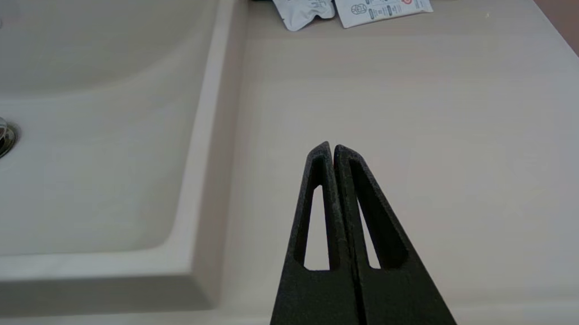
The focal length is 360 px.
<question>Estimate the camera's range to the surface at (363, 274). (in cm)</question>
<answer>7.7 centimetres.</answer>
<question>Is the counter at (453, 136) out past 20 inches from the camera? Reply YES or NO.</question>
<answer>NO.</answer>
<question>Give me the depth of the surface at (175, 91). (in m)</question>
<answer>0.414 metres.</answer>
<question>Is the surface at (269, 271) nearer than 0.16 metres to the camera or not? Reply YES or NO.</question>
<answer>NO.</answer>
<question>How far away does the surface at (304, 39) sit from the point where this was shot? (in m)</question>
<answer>0.428 metres.</answer>
